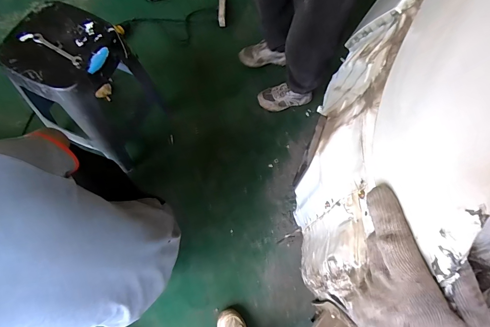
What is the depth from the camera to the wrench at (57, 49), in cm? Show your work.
Opposite edges: (34, 35), (80, 62)
Real span across the view ≈ 15.8 cm
Span in the image = √((80 − 34)² + (62 − 35)²) = 53 px
Focal length ≈ 300 px
Depth = focal length × real span / span in the image = 300 × 15.8 / 53 = 89.4 cm
